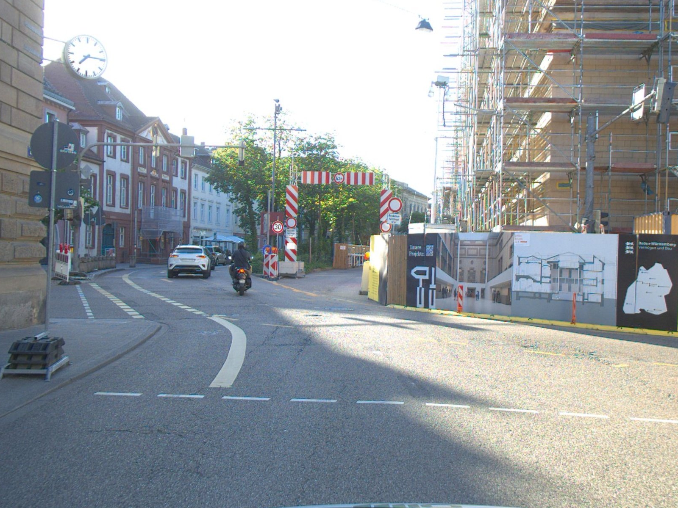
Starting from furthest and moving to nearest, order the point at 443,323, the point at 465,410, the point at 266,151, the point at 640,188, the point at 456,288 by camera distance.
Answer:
the point at 266,151
the point at 640,188
the point at 456,288
the point at 443,323
the point at 465,410

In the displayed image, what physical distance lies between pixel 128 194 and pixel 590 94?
151 feet

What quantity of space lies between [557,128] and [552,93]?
1212mm

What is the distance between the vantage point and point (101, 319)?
1498 centimetres

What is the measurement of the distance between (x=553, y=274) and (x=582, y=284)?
2.39 feet

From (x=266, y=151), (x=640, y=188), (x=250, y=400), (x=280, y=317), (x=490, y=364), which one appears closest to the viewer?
(x=250, y=400)

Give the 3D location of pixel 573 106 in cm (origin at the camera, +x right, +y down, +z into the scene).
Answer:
(787, -473, 2263)

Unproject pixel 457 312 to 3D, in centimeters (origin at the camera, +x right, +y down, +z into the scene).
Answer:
(300, 141, 1730)

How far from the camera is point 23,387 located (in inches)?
301

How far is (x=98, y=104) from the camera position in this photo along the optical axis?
59.8 m

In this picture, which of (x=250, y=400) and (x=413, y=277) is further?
(x=413, y=277)

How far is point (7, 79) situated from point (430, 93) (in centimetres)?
1101

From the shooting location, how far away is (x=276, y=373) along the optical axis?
871 centimetres

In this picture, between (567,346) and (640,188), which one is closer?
(567,346)

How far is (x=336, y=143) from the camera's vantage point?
178 feet

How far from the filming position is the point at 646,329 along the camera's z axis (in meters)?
13.9

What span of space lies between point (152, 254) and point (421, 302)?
50887mm

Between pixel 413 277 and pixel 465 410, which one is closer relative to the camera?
pixel 465 410

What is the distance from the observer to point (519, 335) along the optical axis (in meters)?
12.8

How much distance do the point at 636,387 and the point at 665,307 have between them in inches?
274

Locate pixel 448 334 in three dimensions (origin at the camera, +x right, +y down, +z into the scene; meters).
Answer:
(2.04, 1.44, 12.67)

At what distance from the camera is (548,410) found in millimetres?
6806

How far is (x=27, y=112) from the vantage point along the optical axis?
13092 mm
